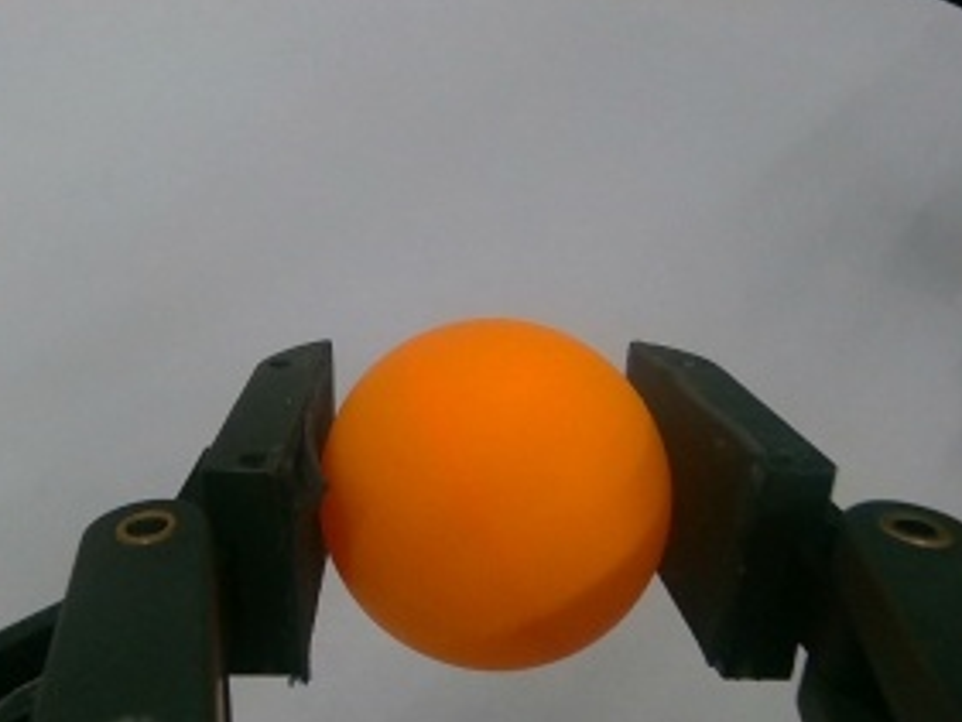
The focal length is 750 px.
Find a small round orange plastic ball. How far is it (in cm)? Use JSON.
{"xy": [498, 504], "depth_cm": 7.7}
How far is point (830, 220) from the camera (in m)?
0.285
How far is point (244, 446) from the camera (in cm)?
7.9
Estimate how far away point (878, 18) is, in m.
0.367
